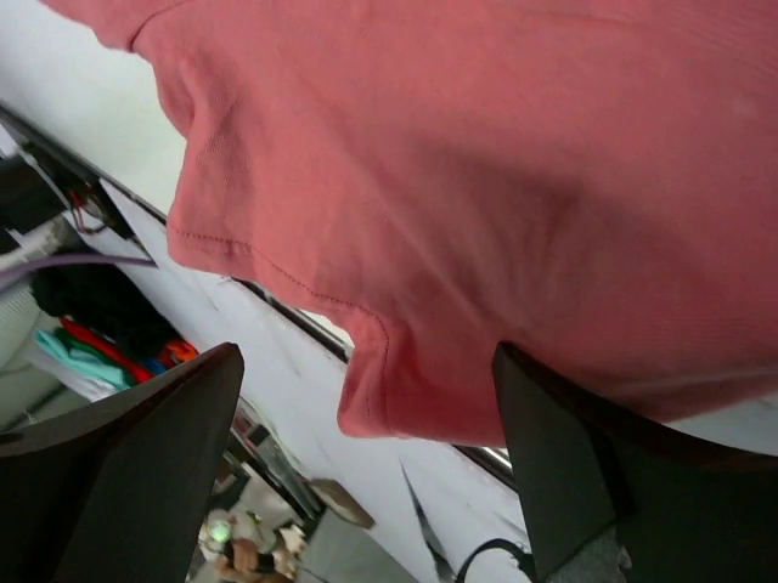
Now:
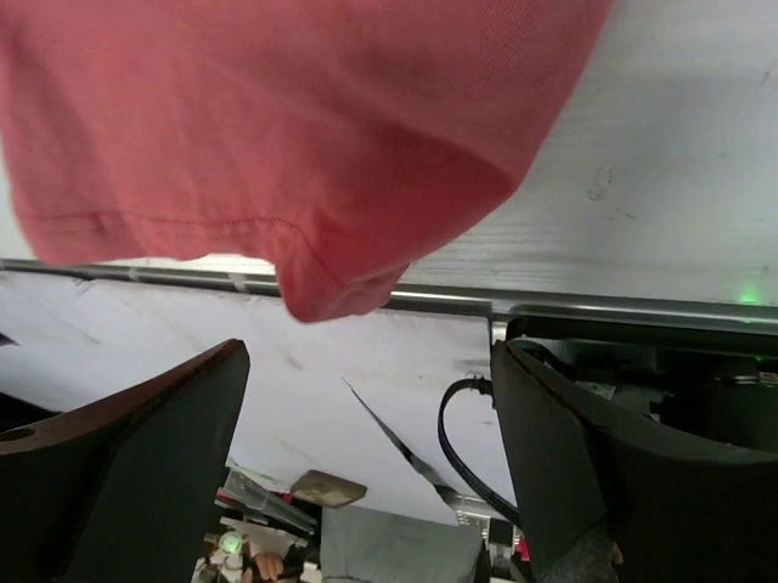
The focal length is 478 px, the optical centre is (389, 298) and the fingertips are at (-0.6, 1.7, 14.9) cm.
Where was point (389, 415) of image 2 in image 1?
[425, 502]
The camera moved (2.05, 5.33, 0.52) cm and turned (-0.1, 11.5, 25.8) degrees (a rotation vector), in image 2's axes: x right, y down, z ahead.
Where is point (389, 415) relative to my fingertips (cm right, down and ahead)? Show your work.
In image 1: (425, 502)
Lens distortion: small
With the camera's turn undone = (425, 502) rotated by (0.1, -11.5, -25.8) degrees = (416, 484)
Parallax in y = 484 − 415 = 69 px
Pixels from centre = 484 − 298 = 186 px
Depth = (focal length × move down − pixels from centre × move ahead) ÷ parallax = (478 × 5.33 − 186 × 0.52) ÷ 69 = (2547.74 − 96.72) ÷ 69 = 2451.02 ÷ 69 = 35.5 cm
Right of the camera = (x − centre x) × depth ÷ focal length = (389 − 389) × 35.5 ÷ 478 = 0.0 cm
Down from the camera = (y − centre y) × depth ÷ focal length = (415 − 298) × 35.5 ÷ 478 = 8.7 cm
Offset = (right, down, depth) − fingertips = (0.0, 8.7, 35.5) − (-0.6, 1.7, 14.9) = (0.6, 7.0, 20.6) cm
Would the fingertips close on that exact spot? no
